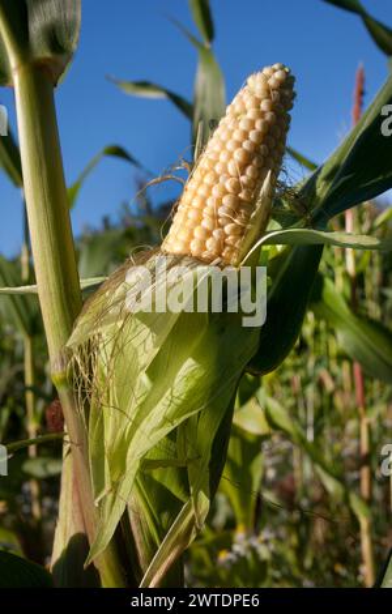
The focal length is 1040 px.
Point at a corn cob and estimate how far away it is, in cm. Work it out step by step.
Location: (235, 171)
Endpoints: (196, 255), (282, 67)
Span in the image = sqrt((282 - 196)^2 + (255 - 67)^2) = 207 px
True span: about 12.0 cm
Depth = focal length * true span / span in the image = 1040 * 12.0 / 207 = 60.3 cm
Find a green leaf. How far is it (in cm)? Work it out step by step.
Location: (285, 306)
Endpoints: (263, 374), (305, 246)
Span in the image = sqrt((305 - 263)^2 + (374 - 246)^2) = 135 px
True span: about 8.6 cm
Depth = focal length * true span / span in the image = 1040 * 8.6 / 135 = 66.3 cm
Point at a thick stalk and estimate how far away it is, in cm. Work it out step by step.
Location: (56, 268)
Endpoints: (25, 64), (103, 581)
Span in the image = sqrt((103 - 25)^2 + (581 - 64)^2) = 523 px
True span: about 29.5 cm
Depth = focal length * true span / span in the image = 1040 * 29.5 / 523 = 58.7 cm
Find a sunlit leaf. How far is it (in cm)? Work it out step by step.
Location: (156, 93)
Endpoints: (114, 79), (192, 110)
Span in the image = sqrt((192 - 114)^2 + (110 - 79)^2) = 84 px
True span: about 10.6 cm
Depth = focal length * true span / span in the image = 1040 * 10.6 / 84 = 131.2 cm
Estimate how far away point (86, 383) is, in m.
0.591
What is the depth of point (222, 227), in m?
0.599
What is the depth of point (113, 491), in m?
0.568
